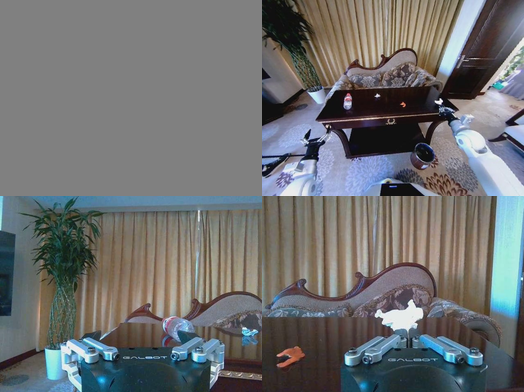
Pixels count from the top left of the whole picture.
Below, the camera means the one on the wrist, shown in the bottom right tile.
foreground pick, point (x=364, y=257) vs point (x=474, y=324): Point (x=474, y=324)
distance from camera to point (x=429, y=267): 2.4 meters
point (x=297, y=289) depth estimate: 1.8 meters
